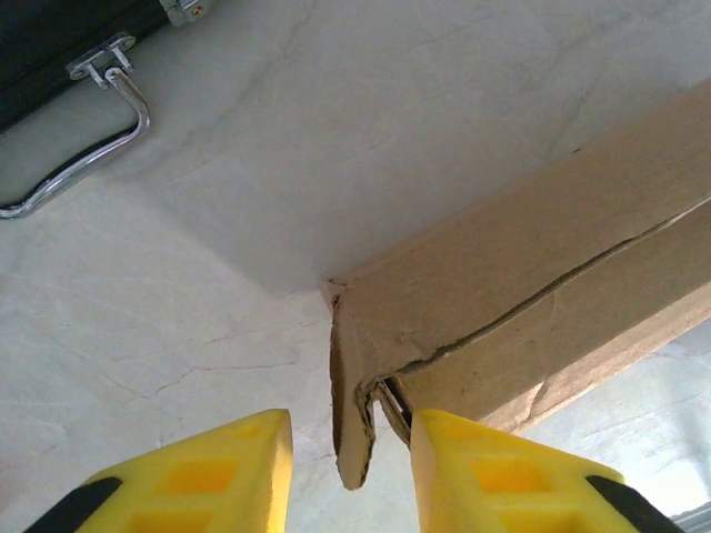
left/right shift for the black case near (56,33) (mm; count right as positive)	-121
fingertip plane to the black case near (56,33) (mm)	133
Camera frame vertical offset sign from the gripper's centerline for the black case near (56,33)	up
